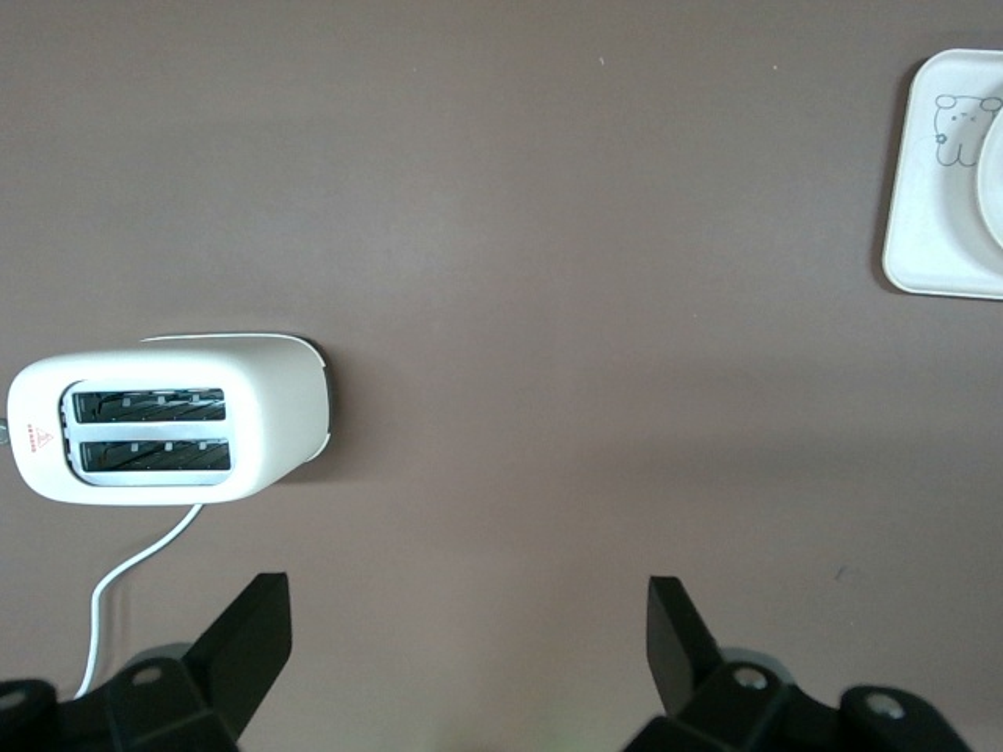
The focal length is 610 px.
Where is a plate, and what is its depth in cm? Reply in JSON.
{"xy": [942, 246], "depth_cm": 58.2}
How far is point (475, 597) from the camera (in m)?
0.664
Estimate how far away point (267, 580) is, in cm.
14.2
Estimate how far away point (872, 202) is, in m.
0.583
